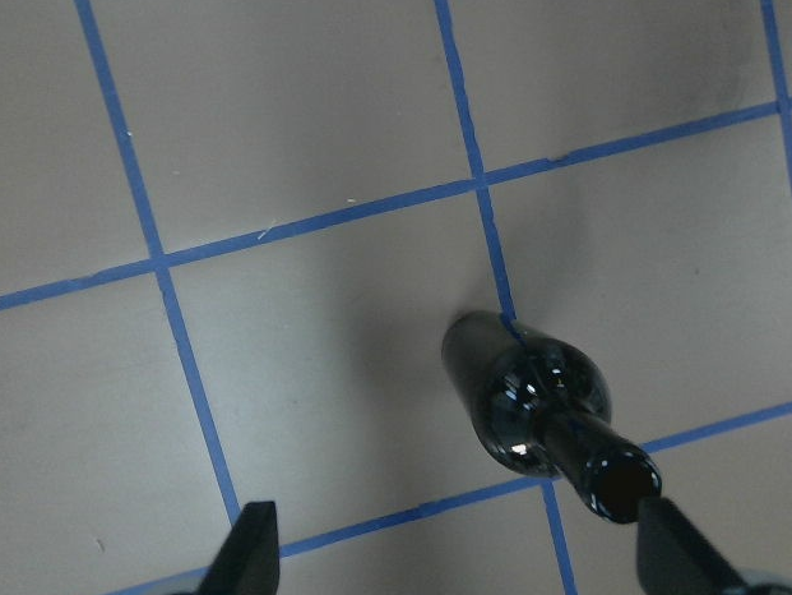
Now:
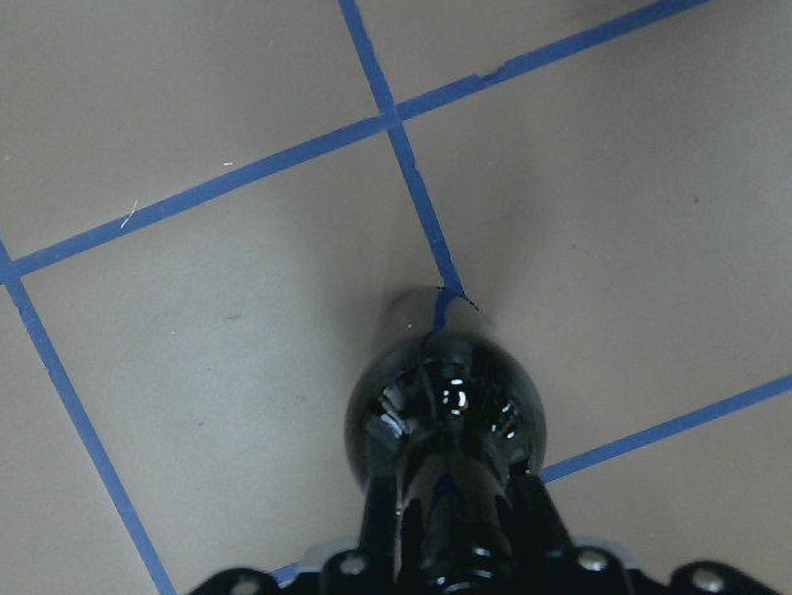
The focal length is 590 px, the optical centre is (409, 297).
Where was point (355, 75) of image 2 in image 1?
[457, 147]
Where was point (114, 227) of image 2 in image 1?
[252, 238]
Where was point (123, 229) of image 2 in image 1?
[260, 240]
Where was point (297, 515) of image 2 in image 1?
[360, 486]
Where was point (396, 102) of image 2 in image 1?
[485, 171]
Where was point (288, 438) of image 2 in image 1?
[363, 422]
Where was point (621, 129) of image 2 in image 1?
[648, 212]
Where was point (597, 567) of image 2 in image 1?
on the gripper
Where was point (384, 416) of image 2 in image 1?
[508, 392]
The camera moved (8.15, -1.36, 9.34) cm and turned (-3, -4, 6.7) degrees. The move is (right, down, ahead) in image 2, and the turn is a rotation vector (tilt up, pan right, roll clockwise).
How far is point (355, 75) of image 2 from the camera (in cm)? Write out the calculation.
Same point in image 1: (457, 147)
Lens distortion: small
With the camera's turn undone = (457, 147) rotated by (3, 4, -6.7) degrees = (480, 105)
Shift in x = 480 − 355 = 125 px
Pixels from centre = 480 − 409 = 71 px
Depth = (focal length × move right − pixels from centre × move ahead) / shift = (590 × 8.15 − 71 × 9.34) / 125 = (4808.5 − 663.14) / 125 = 4145.36 / 125 = 33.2 cm
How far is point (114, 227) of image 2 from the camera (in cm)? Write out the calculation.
Same point in image 1: (252, 238)
Lens distortion: small
With the camera's turn undone = (252, 238) rotated by (3, 4, -6.7) degrees = (287, 224)
Shift in x = 287 − 114 = 173 px
Pixels from centre = 287 − 409 = -122 px
Depth = (focal length × move right − pixels from centre × move ahead) / shift = (590 × 8.15 − (-122) × 9.34) / 173 = (4808.5 − (-1139.48)) / 173 = 5947.98 / 173 = 34.4 cm
